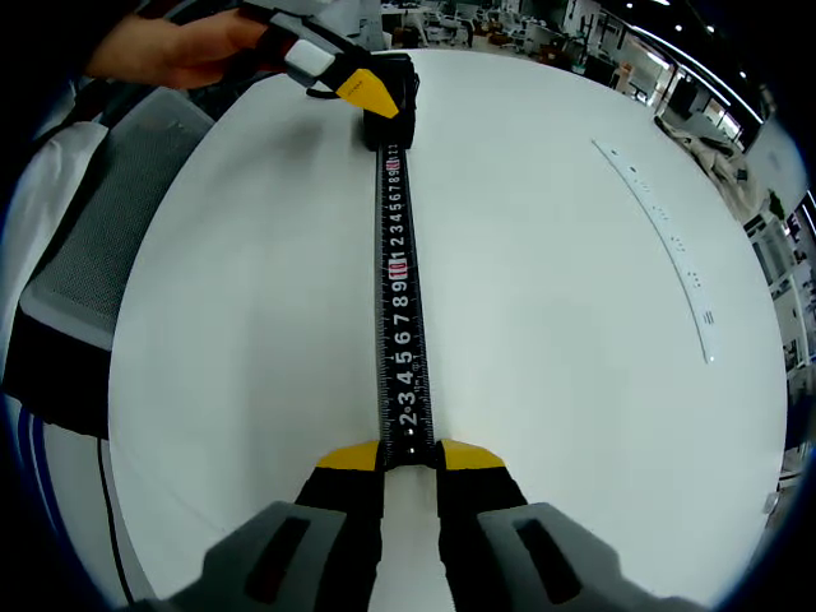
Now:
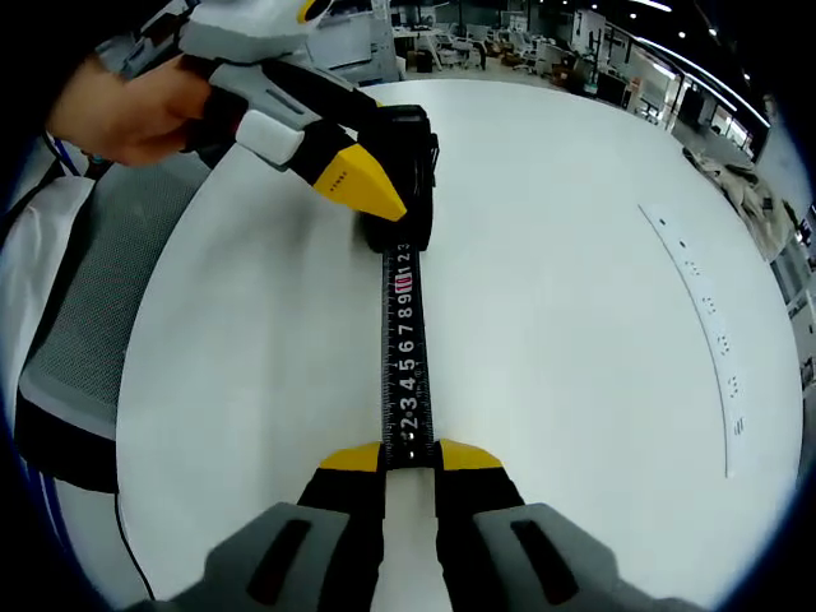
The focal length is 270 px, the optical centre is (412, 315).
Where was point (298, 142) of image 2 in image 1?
[331, 62]
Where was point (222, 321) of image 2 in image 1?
[238, 207]
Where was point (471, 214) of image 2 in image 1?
[444, 131]
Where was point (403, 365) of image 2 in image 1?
[392, 197]
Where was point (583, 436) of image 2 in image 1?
[544, 268]
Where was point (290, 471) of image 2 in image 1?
[291, 297]
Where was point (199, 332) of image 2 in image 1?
[215, 220]
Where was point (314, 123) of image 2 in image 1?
[340, 53]
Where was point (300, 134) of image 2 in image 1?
[332, 57]
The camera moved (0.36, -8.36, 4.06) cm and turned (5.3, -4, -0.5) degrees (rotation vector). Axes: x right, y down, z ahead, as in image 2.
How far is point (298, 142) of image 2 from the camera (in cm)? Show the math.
In image 1: (331, 62)
Lens distortion: too large to triangulate
Depth by eye ≈ 9.7 cm
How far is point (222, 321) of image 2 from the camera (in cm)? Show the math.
In image 1: (238, 207)
Lens distortion: too large to triangulate
Depth by eye ≈ 16.8 cm
